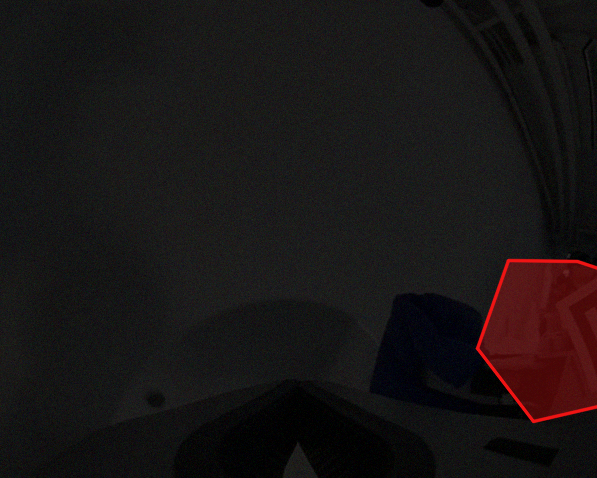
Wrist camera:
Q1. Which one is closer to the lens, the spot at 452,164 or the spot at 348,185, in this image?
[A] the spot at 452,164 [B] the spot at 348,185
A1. B

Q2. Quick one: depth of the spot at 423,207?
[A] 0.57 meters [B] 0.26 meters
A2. A

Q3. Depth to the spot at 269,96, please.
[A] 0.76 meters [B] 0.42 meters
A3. B

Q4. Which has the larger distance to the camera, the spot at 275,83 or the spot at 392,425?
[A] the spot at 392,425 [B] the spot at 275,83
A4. B

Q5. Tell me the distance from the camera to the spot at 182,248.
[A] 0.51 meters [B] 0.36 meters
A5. B

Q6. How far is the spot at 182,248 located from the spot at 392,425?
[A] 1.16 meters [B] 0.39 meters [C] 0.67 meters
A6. B

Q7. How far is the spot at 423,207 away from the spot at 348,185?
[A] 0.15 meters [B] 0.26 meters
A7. B

